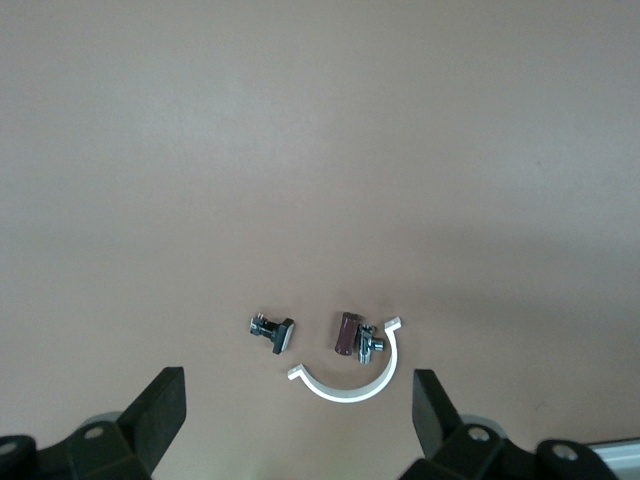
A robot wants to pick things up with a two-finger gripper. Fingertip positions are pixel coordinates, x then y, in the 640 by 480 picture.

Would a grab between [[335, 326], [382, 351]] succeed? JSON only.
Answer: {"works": true}

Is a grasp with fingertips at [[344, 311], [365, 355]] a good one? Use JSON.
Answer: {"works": false, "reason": "finger_hits_object"}

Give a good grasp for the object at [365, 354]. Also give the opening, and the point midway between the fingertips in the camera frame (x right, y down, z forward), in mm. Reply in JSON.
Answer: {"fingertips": [[347, 357], [369, 317]], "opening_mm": 77, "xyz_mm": [56, 146, 609]}

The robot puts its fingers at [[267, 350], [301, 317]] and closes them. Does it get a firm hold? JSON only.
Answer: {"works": true}

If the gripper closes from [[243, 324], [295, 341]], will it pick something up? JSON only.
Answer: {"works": true}

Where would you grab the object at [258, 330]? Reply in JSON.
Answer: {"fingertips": [[273, 311], [278, 358]]}

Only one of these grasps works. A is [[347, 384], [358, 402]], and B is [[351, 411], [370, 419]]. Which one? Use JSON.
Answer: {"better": "A", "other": "misses"}

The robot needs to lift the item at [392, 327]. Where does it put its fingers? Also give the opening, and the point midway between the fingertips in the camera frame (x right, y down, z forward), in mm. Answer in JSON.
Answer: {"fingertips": [[352, 382], [363, 401]], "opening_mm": 38, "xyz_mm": [56, 239, 625]}

